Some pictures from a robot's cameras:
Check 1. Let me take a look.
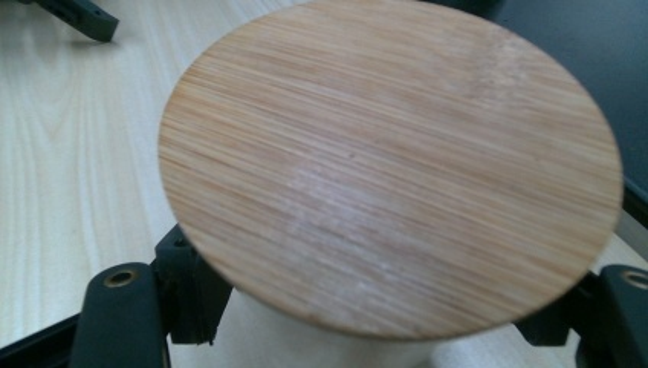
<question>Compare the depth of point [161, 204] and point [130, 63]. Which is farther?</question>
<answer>Point [130, 63].</answer>
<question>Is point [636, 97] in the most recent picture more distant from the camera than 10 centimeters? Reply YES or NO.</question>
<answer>YES.</answer>
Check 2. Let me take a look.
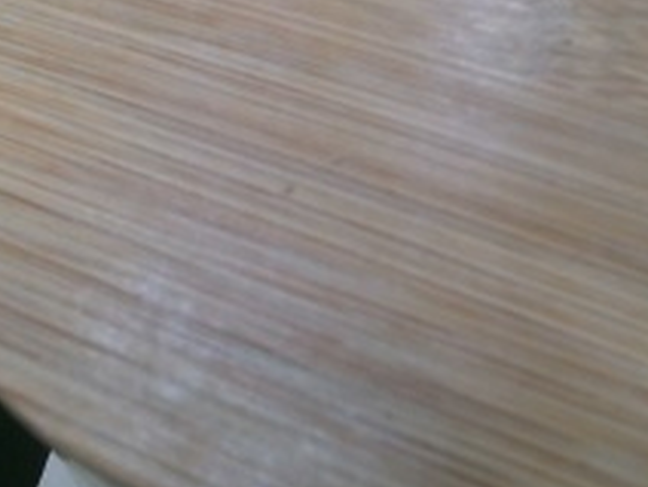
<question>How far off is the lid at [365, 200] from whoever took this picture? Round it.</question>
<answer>6 centimeters.</answer>
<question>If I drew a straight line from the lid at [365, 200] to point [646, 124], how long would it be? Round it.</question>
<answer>3 centimeters.</answer>
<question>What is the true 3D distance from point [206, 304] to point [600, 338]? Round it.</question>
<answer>3 centimeters.</answer>
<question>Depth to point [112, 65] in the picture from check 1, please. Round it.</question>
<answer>22 centimeters.</answer>
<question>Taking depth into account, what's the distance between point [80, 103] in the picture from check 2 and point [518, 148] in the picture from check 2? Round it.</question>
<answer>4 centimeters.</answer>
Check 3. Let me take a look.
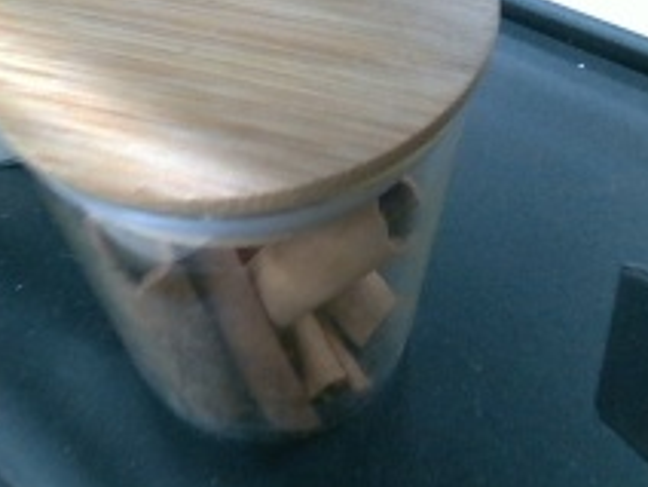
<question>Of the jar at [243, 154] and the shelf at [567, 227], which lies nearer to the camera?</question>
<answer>The jar.</answer>
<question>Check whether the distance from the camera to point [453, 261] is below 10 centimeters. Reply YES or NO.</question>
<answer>NO.</answer>
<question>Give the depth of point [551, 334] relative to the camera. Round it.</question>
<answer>15 centimeters.</answer>
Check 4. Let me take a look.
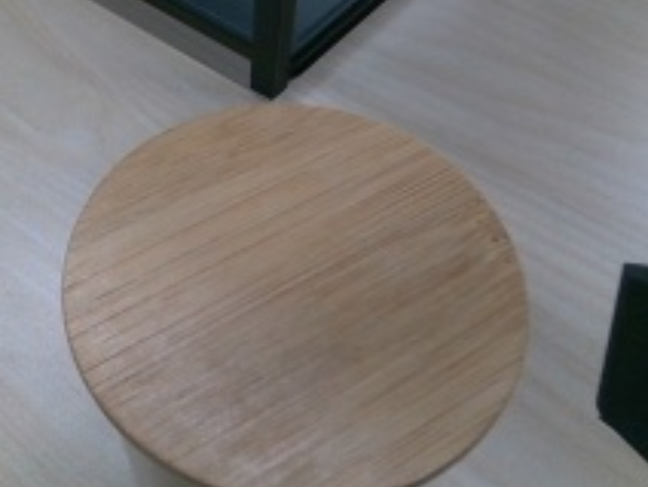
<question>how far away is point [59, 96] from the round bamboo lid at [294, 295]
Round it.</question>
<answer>17 centimeters.</answer>
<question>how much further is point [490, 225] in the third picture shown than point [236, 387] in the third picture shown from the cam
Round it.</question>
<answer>5 centimeters.</answer>
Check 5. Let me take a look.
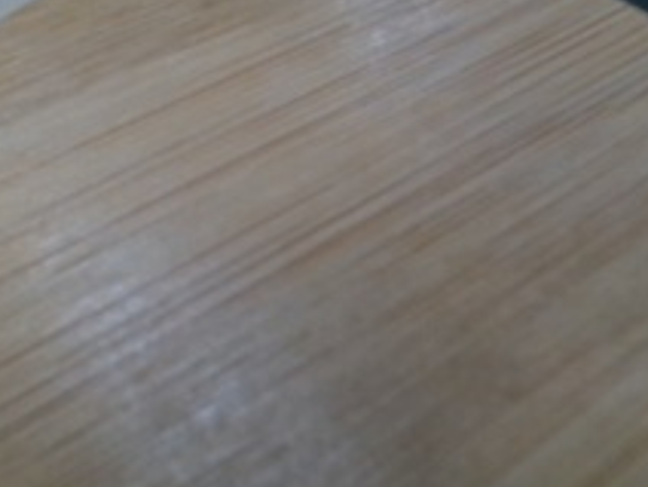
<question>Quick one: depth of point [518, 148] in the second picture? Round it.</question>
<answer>6 centimeters.</answer>
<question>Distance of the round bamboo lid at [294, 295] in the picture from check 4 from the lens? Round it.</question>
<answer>9 centimeters.</answer>
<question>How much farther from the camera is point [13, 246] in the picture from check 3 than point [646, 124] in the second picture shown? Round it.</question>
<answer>10 centimeters.</answer>
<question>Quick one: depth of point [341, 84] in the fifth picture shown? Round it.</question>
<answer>5 centimeters.</answer>
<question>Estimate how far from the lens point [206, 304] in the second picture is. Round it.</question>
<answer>5 centimeters.</answer>
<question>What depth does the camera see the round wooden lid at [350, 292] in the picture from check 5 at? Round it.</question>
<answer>4 centimeters.</answer>
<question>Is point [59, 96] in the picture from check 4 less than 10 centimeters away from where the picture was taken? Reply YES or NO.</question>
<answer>NO.</answer>
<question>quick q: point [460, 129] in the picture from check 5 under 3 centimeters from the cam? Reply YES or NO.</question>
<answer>NO.</answer>
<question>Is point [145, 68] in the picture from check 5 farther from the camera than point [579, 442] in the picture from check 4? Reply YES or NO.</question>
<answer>NO.</answer>
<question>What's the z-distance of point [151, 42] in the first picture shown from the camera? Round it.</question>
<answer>23 centimeters.</answer>
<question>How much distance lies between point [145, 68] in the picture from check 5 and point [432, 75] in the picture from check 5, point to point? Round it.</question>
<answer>2 centimeters.</answer>
